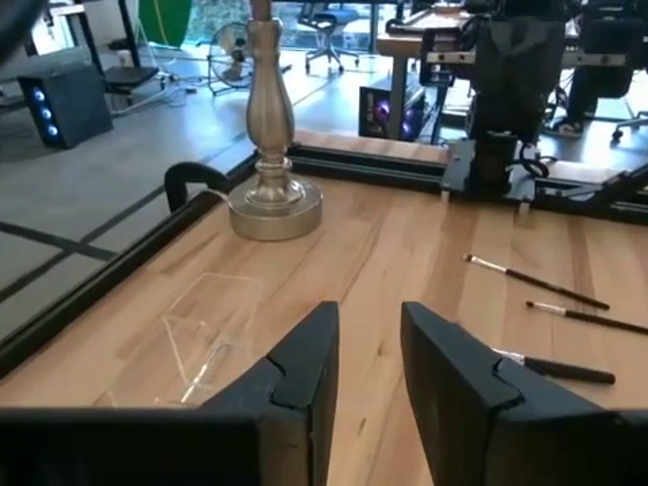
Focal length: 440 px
lens-to-spot at (563,358) distance: 38.2 centimetres
direct distance the spot at (239,305)–the spot at (343,76): 443.1 centimetres
the spot at (114,37) or the spot at (239,305) in front: The spot at (239,305)
distant one of the spot at (465,203), the spot at (343,76): The spot at (343,76)
